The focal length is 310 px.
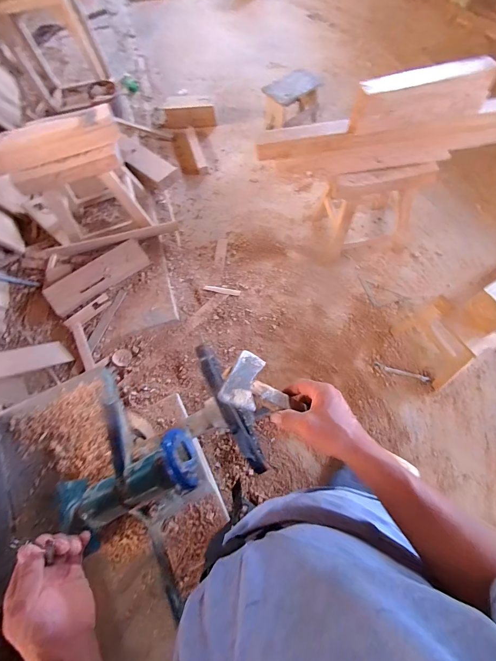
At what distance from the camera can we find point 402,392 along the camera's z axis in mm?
1415

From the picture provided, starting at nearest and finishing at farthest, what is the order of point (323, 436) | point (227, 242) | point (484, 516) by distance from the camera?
point (323, 436)
point (484, 516)
point (227, 242)

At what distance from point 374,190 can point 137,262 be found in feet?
4.112

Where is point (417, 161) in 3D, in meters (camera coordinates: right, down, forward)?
(0.730, -0.726, 1.244)

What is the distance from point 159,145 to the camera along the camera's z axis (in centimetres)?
230.0

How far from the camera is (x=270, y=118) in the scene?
213.0 cm

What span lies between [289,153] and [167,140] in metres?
1.531

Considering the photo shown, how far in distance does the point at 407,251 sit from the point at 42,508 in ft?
5.933

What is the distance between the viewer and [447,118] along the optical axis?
1.110m

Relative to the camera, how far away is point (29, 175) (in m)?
1.381

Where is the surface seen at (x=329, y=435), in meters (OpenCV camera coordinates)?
(0.104, 0.131, 0.397)

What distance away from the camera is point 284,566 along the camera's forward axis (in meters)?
0.301

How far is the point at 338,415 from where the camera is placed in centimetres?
40.2

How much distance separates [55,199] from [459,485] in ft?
7.361

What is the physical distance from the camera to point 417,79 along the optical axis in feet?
3.323

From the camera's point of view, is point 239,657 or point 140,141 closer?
point 239,657

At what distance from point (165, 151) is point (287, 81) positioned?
1.004 m

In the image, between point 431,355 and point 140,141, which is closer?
point 431,355

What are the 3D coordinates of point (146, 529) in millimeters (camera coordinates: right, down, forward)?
(-174, 344, 583)

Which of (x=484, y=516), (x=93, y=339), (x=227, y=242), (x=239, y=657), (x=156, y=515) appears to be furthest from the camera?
(x=227, y=242)

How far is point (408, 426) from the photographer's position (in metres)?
1.371

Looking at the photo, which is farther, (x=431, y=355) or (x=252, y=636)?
(x=431, y=355)

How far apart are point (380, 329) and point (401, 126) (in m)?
0.882
